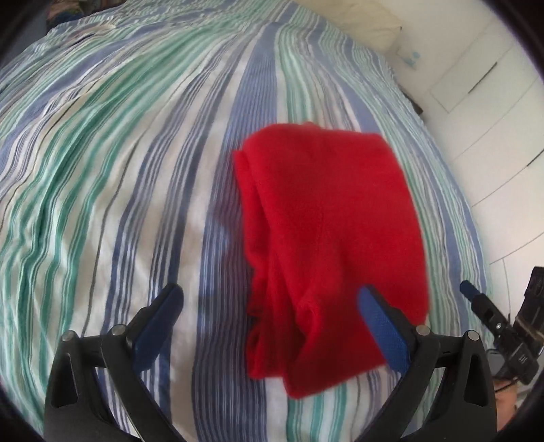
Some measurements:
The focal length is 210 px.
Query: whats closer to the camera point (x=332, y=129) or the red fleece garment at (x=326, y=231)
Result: The red fleece garment at (x=326, y=231)
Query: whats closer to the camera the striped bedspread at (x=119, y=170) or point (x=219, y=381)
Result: Point (x=219, y=381)
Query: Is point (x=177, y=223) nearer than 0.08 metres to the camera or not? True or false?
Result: False
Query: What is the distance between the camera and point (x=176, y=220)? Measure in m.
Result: 0.13 metres
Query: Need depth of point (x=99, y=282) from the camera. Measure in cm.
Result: 10 centimetres
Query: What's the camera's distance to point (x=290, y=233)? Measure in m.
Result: 0.13 metres
